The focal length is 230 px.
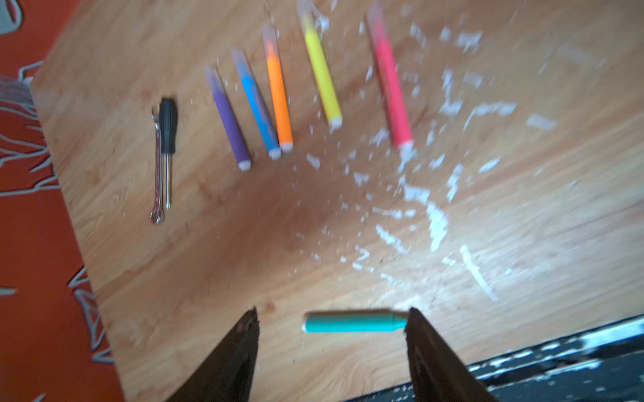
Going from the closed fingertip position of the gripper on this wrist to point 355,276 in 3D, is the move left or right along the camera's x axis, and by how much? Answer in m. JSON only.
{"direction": "right", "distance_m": 0.030}

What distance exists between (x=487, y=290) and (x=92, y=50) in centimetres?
67.1

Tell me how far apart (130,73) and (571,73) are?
552 millimetres

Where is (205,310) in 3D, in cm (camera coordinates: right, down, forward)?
(-17.0, 15.3, 31.5)

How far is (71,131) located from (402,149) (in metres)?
0.598

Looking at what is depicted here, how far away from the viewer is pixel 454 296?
0.679 feet

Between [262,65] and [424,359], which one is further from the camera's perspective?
[262,65]

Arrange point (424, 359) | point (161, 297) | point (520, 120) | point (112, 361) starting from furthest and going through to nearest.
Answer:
point (112, 361) > point (161, 297) > point (520, 120) > point (424, 359)

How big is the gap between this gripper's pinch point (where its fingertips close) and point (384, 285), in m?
0.151

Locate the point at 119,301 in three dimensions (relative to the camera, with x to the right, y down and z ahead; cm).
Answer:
(-35.2, 17.1, 38.1)

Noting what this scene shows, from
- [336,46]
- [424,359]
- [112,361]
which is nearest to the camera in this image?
[424,359]

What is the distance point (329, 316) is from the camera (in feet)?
0.810

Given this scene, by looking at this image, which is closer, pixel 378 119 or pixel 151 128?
pixel 378 119

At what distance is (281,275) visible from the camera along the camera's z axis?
10.67 inches

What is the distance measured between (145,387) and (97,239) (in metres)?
0.248

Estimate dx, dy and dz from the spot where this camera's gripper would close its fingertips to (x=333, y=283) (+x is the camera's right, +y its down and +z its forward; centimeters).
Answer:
(0.7, 4.1, 15.4)

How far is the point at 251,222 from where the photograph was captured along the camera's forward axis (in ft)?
0.936

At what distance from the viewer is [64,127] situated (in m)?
0.434

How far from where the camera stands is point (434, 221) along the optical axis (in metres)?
0.212

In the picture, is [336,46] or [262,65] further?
[262,65]

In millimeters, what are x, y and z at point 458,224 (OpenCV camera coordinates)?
(119, 27, 205)

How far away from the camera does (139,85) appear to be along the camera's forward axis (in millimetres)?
356

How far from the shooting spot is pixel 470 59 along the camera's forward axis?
0.200 metres

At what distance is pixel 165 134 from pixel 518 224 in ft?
1.381

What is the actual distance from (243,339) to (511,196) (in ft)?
0.726

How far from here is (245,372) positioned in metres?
0.084

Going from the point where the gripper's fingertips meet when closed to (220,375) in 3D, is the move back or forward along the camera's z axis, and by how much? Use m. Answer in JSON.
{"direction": "back", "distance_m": 0.029}
